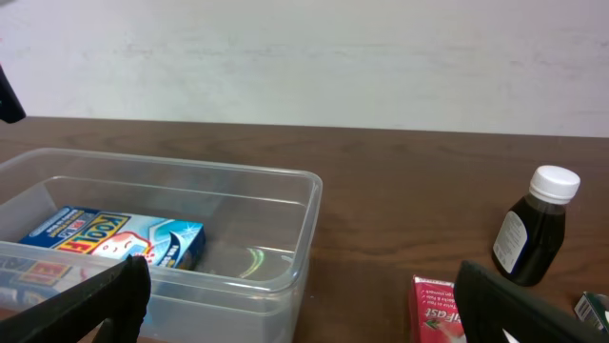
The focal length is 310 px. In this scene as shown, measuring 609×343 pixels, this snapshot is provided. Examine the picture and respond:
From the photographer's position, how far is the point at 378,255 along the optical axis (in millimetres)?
326

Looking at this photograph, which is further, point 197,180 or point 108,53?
point 108,53

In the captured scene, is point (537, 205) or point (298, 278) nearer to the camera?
point (298, 278)

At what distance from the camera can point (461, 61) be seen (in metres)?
0.51

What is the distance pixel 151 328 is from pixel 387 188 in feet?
1.05

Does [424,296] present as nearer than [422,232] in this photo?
Yes

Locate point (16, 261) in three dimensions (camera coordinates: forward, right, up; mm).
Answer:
(213, -198, -63)

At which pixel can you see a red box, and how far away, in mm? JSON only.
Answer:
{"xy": [438, 310], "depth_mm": 232}

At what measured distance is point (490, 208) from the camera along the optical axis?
1.280 ft

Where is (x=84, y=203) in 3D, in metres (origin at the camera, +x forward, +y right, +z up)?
(0.340, -0.242, -0.037)

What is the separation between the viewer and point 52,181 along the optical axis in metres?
0.33

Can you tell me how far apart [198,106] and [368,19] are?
35.2 cm

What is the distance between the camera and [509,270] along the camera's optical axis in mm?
288

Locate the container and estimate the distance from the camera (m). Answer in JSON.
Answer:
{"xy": [286, 219], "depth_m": 0.305}

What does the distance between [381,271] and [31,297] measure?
301 mm

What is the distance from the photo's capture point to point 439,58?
0.51 meters

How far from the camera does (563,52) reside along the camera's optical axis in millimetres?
489

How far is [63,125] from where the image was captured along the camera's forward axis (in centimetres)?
63.4

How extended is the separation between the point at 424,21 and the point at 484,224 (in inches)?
12.78
